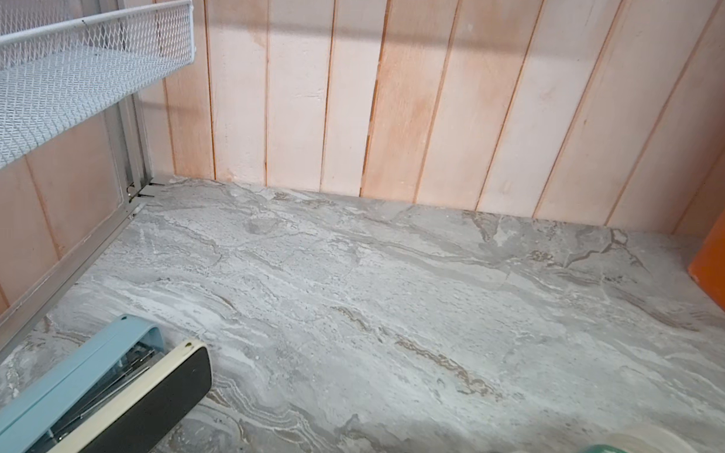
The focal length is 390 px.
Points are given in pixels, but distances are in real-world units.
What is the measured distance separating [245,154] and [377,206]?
173 millimetres

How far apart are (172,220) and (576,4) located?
0.42 meters

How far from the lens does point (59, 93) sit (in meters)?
0.18

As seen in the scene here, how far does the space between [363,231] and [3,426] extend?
0.32 meters

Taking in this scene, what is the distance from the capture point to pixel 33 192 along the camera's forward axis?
1.052 feet

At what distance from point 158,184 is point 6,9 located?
229mm

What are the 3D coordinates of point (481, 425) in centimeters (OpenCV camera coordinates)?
(6.8, 11.1, 24.6)

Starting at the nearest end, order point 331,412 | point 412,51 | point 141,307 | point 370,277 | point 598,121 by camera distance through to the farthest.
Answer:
point 331,412 < point 141,307 < point 370,277 < point 412,51 < point 598,121

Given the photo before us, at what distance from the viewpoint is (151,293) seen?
0.939 feet

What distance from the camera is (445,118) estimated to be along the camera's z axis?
18.22 inches

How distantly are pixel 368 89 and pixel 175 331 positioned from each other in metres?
0.31

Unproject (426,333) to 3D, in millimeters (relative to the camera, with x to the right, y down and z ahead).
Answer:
(44, 75, 301)

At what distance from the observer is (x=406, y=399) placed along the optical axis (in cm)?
25.1

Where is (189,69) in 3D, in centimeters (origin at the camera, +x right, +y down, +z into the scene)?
(-19.9, -16.8, 43.2)

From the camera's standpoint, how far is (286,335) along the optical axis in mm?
276

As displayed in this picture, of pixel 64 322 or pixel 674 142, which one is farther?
pixel 674 142

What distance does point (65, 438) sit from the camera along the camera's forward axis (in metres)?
0.15

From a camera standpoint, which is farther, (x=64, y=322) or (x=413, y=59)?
(x=413, y=59)

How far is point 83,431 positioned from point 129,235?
0.23m

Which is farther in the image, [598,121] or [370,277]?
[598,121]

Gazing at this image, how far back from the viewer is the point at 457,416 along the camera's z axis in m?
0.25

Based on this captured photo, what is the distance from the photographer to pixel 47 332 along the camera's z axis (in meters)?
0.24

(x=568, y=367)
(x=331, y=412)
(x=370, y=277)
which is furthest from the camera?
(x=370, y=277)
